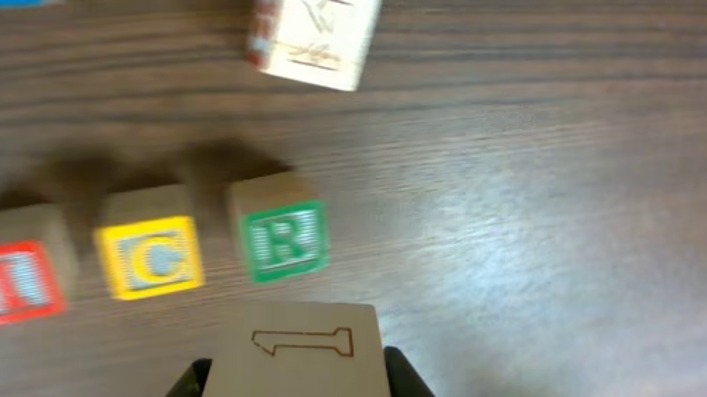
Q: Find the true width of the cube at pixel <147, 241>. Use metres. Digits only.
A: 0.032
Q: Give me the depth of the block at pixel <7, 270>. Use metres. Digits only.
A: 0.147
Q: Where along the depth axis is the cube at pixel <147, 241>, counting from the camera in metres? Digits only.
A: 0.155
